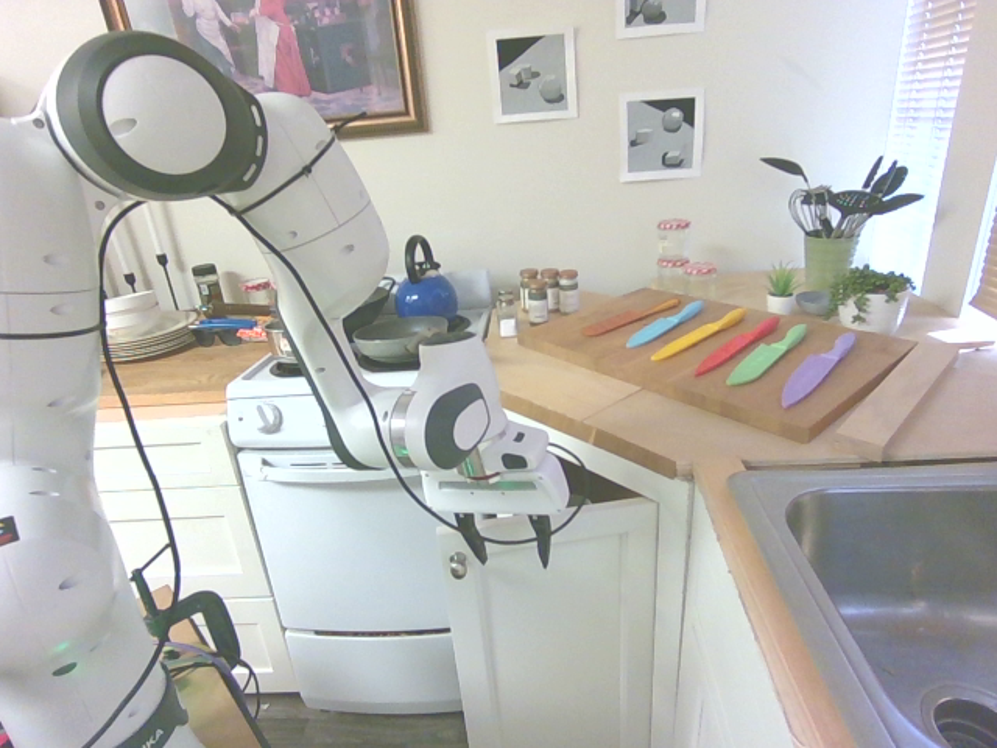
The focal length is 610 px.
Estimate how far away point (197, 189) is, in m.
0.421
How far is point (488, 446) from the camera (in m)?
0.752
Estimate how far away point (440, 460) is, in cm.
65.9
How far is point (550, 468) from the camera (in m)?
0.764
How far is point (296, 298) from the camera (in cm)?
56.4
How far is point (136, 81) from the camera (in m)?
0.371
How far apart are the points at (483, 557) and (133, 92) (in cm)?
69.3
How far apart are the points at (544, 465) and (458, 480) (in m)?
0.128
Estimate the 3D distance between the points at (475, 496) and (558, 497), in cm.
11.6
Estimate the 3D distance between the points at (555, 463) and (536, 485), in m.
0.037
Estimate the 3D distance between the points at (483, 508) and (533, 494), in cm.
8.0
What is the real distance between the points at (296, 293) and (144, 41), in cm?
22.6
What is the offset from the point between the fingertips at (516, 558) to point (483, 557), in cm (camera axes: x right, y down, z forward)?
-4.7, -0.1, 0.3
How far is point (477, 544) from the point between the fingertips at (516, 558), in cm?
5.9
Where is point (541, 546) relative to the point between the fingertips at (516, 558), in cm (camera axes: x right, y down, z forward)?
3.2, -3.0, -4.2
